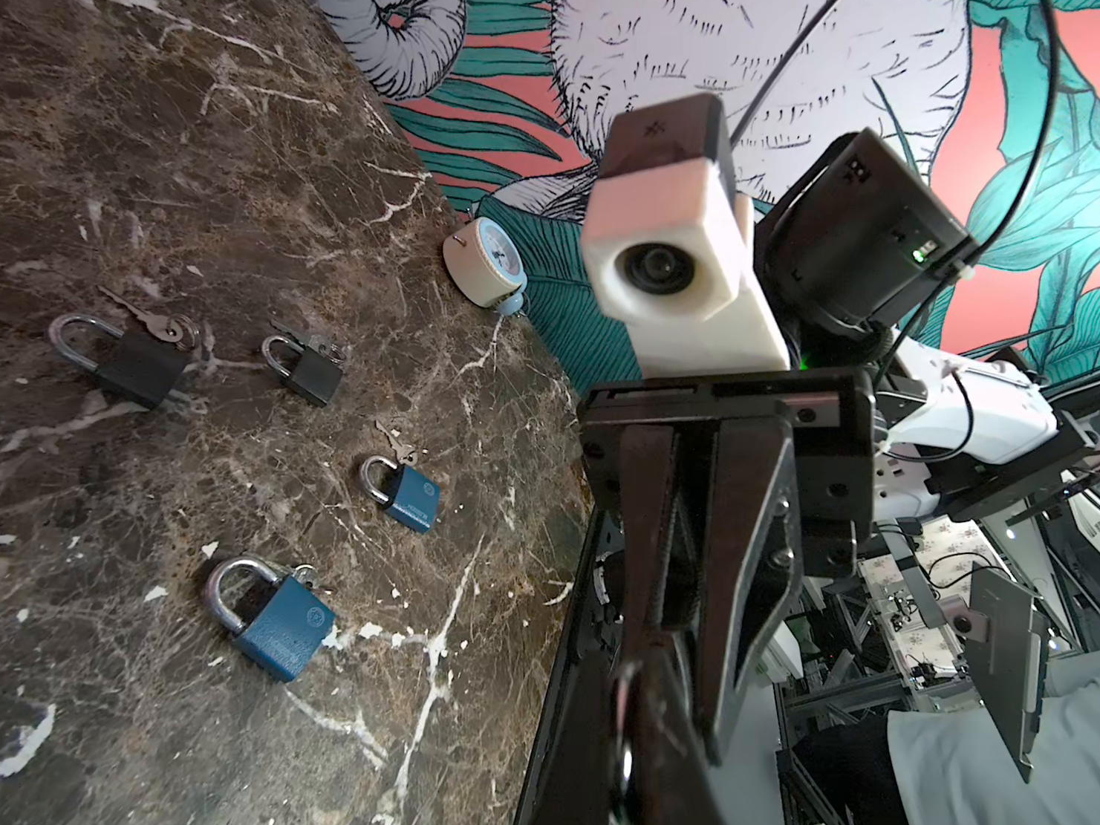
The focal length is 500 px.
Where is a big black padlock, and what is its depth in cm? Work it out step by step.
Pixel: (142, 367)
Edges: (100, 386), (125, 331)
Apparent span = sqrt((125 - 100)^2 + (386 - 331)^2) = 60 px
True span: about 2.8 cm
Depth = focal length * true span / apparent span = 500 * 2.8 / 60 = 23.3 cm
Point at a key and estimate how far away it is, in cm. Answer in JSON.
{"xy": [163, 327], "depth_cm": 28.0}
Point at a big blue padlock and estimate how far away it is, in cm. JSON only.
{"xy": [281, 639], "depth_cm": 25.4}
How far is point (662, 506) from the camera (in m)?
0.14
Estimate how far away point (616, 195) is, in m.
0.12
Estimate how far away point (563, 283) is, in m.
0.73
